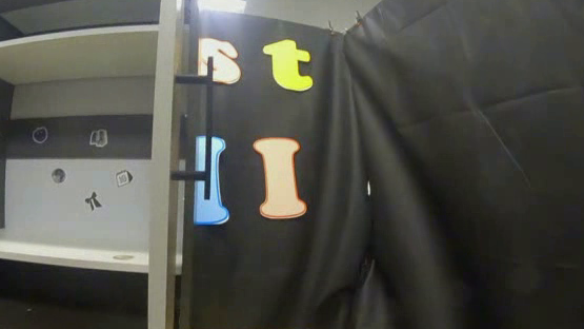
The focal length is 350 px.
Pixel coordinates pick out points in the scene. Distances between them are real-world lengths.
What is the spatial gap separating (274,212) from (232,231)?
16.2 centimetres

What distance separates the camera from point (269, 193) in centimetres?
113.1

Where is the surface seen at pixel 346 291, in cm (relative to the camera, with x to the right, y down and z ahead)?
(23.2, 51.4, 117.1)

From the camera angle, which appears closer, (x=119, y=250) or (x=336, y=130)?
(x=119, y=250)

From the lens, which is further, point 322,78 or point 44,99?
point 322,78

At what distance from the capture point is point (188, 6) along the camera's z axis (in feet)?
1.69

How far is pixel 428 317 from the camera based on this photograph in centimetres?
84.7

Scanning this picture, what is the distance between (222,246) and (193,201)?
61.9 cm

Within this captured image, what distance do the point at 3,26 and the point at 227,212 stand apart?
91.9cm

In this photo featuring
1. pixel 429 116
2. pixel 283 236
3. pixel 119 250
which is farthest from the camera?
pixel 283 236

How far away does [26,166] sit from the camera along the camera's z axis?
0.67 metres

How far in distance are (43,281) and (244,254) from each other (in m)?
0.65

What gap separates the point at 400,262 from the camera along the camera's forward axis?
1.02m

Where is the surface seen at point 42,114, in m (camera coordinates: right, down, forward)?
(-0.631, -0.174, 0.695)

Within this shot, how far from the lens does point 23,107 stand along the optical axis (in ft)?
2.22

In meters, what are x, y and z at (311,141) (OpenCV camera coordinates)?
(0.076, -0.093, 1.236)

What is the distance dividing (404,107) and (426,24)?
0.33m

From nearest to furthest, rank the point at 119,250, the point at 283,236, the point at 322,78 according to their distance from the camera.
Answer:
the point at 119,250
the point at 283,236
the point at 322,78

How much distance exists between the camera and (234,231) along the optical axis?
1.07 m

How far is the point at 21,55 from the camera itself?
0.53 m

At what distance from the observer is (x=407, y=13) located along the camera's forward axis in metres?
1.04

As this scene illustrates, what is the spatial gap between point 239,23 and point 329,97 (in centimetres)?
48.6

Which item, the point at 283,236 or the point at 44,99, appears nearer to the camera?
the point at 44,99
